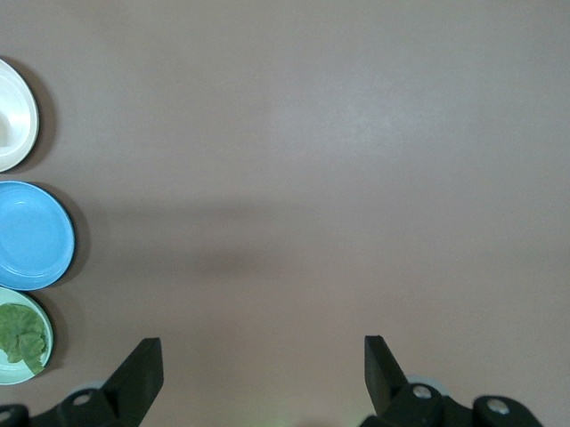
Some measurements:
Give me the range from the camera to the spot at pixel (544, 228). I need it in cm.
=> About 58.8 centimetres.
Please compute the straight-line distance between the spot at pixel (48, 179) and the spot at pixel (315, 198). I need it in cm.
=> Roughly 47.5 centimetres in a straight line.
Tell me the distance between the camera and the spot at pixel (315, 198). I need it in cm.
=> 59.5 centimetres, roughly.
I want to know how far the spot at pixel (469, 297) is from the spot at pixel (41, 297). I need it in cm.
=> About 79.2 centimetres apart.
The spot at pixel (41, 297) — depth? I need it in cm.
=> About 64.4 centimetres from the camera.
